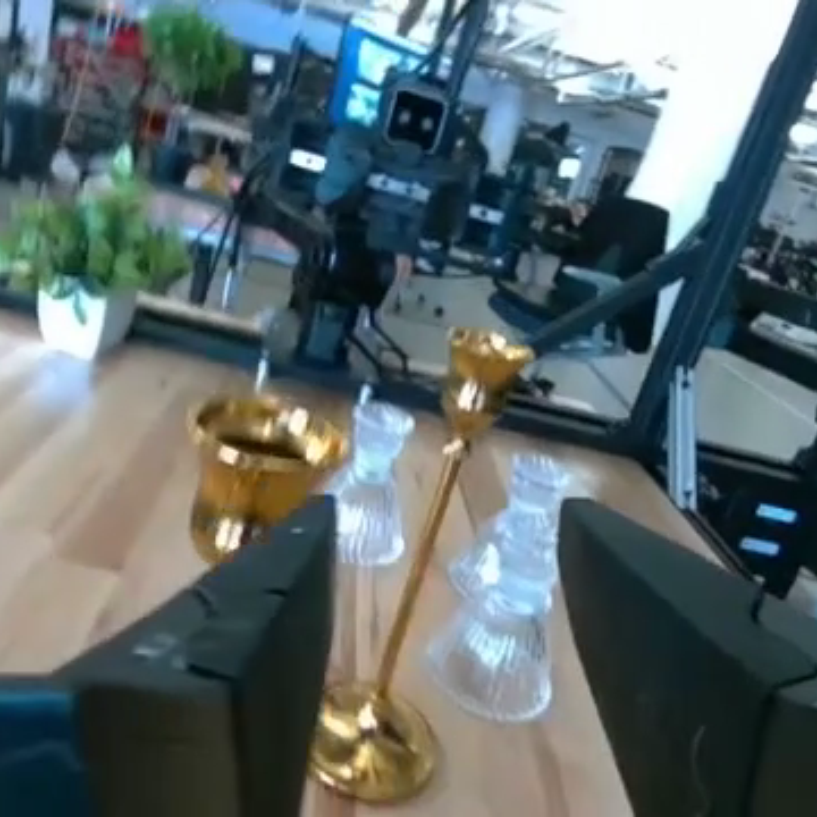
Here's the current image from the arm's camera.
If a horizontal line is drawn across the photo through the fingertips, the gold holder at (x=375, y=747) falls below it.
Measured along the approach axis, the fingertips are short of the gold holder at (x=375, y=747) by 6.2 in.
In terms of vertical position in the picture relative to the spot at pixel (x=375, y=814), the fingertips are further up.
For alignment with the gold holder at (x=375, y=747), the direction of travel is left.
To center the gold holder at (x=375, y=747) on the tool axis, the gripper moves 0.6 in left and 7.6 in down.
